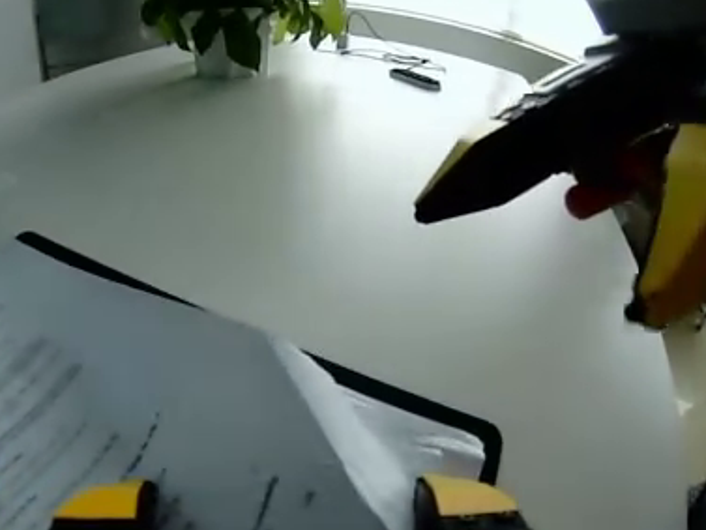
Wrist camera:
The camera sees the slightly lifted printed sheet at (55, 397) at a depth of 12 cm.
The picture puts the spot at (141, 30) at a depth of 213 cm.
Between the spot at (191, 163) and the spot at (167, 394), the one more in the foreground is the spot at (167, 394).
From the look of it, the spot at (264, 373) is 15 cm from the camera.
